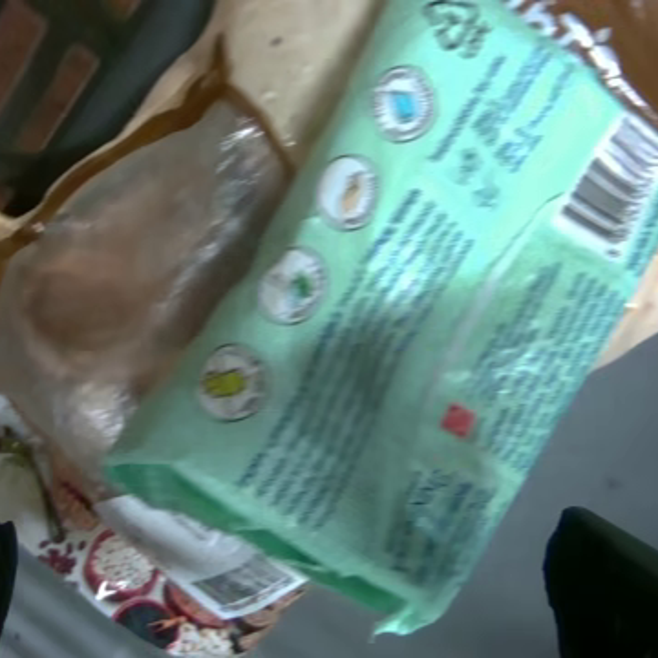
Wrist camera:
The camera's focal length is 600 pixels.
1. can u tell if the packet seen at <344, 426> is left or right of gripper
right
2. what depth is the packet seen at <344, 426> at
around 10.4 centimetres
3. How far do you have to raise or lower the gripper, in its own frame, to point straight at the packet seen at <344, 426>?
up by 1.1 centimetres
